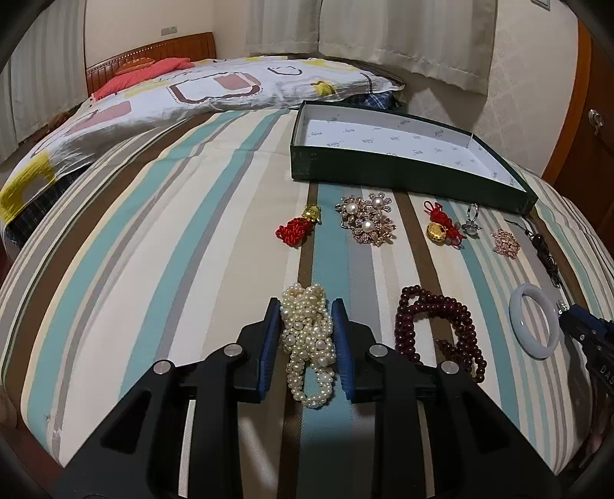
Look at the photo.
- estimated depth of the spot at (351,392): 2 in
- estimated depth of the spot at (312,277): 6 in
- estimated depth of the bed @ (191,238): 6 in
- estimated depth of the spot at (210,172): 9 in
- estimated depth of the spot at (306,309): 5 in
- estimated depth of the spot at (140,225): 7 in
